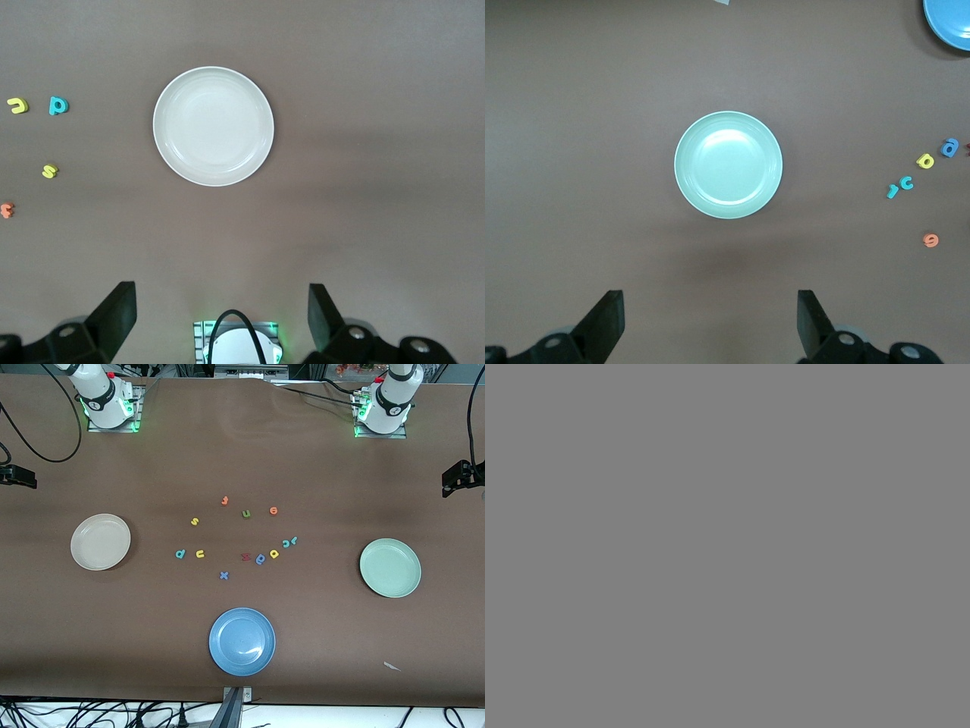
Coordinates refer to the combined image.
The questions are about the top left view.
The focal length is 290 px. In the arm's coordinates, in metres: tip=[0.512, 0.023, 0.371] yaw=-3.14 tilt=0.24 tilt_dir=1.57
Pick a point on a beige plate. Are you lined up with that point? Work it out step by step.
Beige plate: at (212, 126)
Spot straight below the gripper: (235, 142)
Error right in the picture ≈ -0.039 m
Error up in the picture ≈ 0.029 m
Picture right, in the arm's axes = (cos(yaw), sin(yaw)) = (cos(-3.14), sin(-3.14)) = (-1.000, -0.002)
Picture up, in the arm's axes = (-sin(yaw), cos(yaw)) = (0.002, -1.000)
Move = error right × picture right + error up × picture up = -0.039 × (-1.000, -0.002) + 0.029 × (0.002, -1.000) = (0.039, -0.029) m
Target = tip + move = (0.512, 0.023) + (0.039, -0.029) = (0.551, -0.006) m
Length of the move = √(0.039² + (-0.029)²) = 0.049 m
Lined up (within 0.02 m)? 0.049 ≥ 0.02, so no
